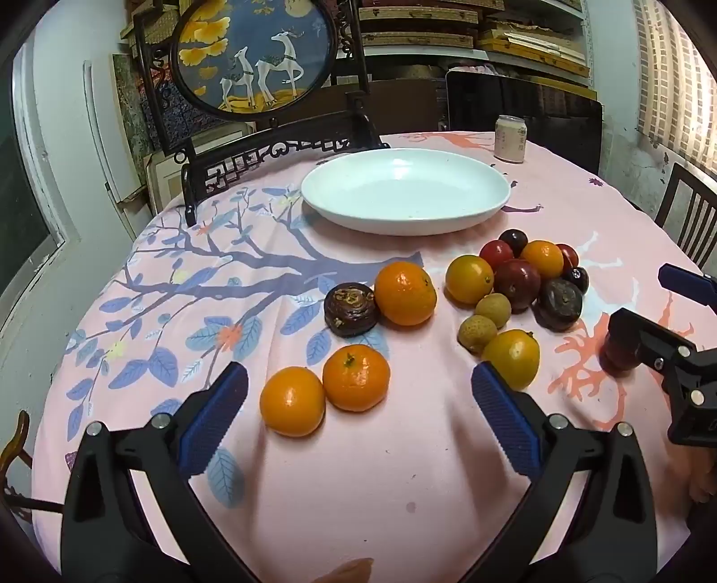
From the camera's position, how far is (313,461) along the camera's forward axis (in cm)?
12.6

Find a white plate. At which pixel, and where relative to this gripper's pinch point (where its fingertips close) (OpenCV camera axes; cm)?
(406, 224), offset (4.1, -8.5, 9.6)

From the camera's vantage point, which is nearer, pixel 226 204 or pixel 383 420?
pixel 383 420

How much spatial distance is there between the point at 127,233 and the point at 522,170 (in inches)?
59.61

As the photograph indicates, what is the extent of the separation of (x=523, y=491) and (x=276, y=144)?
1.841 ft

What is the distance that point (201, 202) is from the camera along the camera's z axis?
0.431m

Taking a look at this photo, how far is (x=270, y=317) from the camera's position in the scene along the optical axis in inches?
8.11

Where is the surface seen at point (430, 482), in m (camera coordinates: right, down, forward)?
(0.037, 0.101, 0.110)

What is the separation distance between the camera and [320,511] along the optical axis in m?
0.104

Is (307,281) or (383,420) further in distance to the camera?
(307,281)

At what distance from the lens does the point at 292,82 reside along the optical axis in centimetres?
38.9

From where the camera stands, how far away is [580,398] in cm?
12.3

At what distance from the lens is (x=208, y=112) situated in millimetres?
340

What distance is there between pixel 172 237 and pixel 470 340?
42.6 centimetres

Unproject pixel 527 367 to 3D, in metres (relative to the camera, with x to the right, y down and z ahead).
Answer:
(0.092, 0.045, 0.124)

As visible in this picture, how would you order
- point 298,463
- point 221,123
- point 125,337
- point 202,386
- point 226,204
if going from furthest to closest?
1. point 221,123
2. point 226,204
3. point 125,337
4. point 202,386
5. point 298,463

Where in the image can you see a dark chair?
[669,196]

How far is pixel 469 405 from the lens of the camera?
0.456 feet

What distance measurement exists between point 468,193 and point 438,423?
294 millimetres
